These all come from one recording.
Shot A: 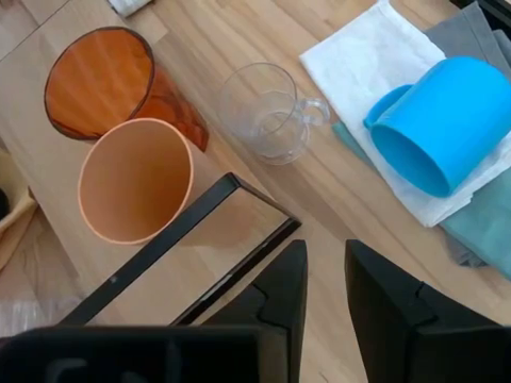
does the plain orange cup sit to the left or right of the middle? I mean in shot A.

Left.

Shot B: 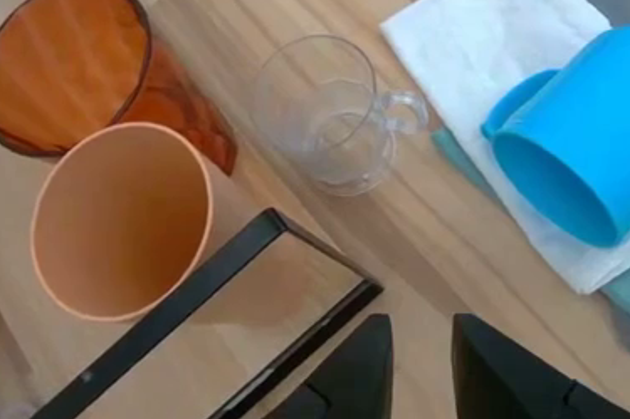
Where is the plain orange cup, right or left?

Left.

